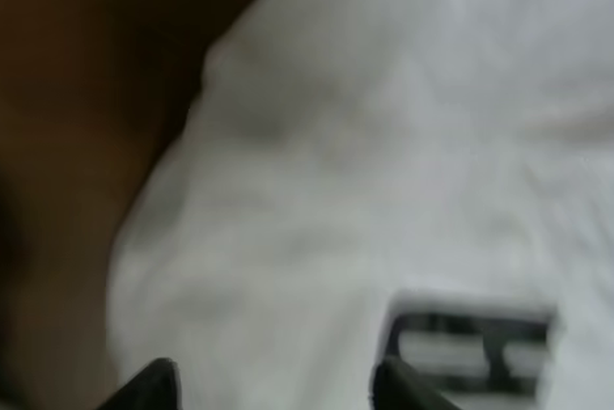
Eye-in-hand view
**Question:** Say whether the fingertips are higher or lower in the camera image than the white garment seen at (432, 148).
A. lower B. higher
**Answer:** A

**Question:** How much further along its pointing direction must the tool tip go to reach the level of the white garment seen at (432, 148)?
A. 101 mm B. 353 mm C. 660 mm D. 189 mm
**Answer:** A

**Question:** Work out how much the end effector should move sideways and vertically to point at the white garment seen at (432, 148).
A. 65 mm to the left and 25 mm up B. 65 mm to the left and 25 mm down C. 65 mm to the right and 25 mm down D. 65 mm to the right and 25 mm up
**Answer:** D

